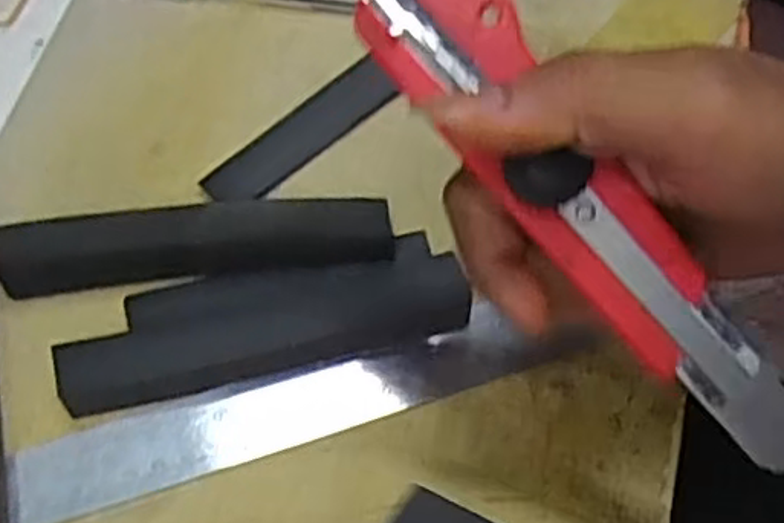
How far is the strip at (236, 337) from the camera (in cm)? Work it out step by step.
Edge pixels: (54, 377), (468, 282)
Physical size ≈ 15.3 cm
Size in pixels = √((468 - 54)² + (377 - 282)²) = 425 px
Focal length ≈ 930 px
Depth = focal length · physical size / size in pixels = 930 · 15.3 / 425 = 33.5 cm
